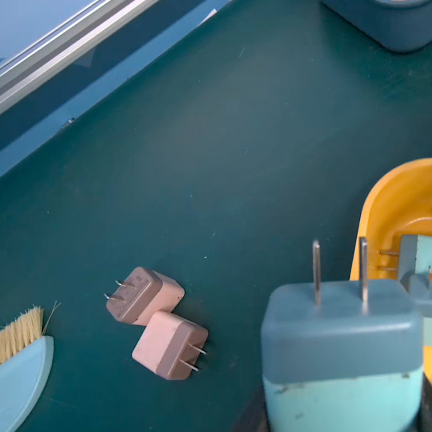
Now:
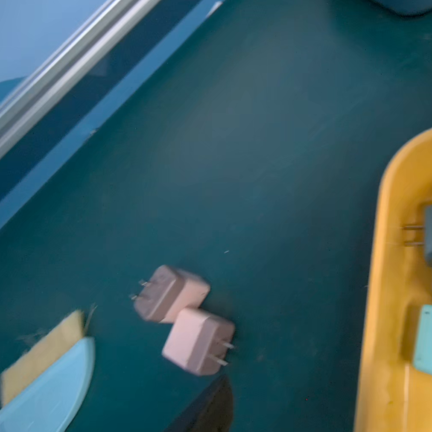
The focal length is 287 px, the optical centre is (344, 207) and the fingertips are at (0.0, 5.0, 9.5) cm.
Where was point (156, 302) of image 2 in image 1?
[129, 304]
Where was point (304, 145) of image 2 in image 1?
[289, 161]
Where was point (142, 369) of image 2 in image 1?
[108, 372]
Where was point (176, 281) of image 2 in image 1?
[152, 284]
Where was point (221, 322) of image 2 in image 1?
[195, 327]
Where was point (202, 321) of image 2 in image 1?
[175, 326]
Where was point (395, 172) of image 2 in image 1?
[375, 198]
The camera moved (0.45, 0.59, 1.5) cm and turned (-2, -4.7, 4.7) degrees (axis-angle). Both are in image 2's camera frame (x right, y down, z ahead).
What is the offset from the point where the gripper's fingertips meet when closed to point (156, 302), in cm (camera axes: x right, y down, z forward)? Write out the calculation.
In image 1: (129, 304)
Lens distortion: small
Corrected for the turn = (129, 304) rotated by (2, 4.7, -4.7) degrees = (173, 303)
Disparity in x = 173 − 156 = 17 px
Pixels from centre = 173 − 344 = -171 px
Depth = (focal length × move right − pixels from centre × move ahead) / disparity = (287 × 0.45 − (-171) × 1.5) / 17 = (129.15 − (-256.5)) / 17 = 385.65 / 17 = 22.7 cm
Right of the camera ≈ -15.0 cm
Down from the camera ≈ 6.9 cm
Offset = (right, down, depth) − fingertips = (-15.0, 6.9, 22.7) − (0.0, 5.0, 9.5) = (-15.0, 1.9, 13.2) cm
Between the fingers? no
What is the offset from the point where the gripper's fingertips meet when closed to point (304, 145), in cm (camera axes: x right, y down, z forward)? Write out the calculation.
In image 1: (289, 161)
Lens distortion: small, but non-square pixels can throw off triangulation
Estimated depth ≈ 29.3 cm
Right of the camera ≈ -4.1 cm
Down from the camera ≈ -5.9 cm
Offset = (right, down, depth) − fingertips = (-4.1, -5.9, 29.3) − (0.0, 5.0, 9.5) = (-4.1, -10.9, 19.8) cm
Between the fingers? no
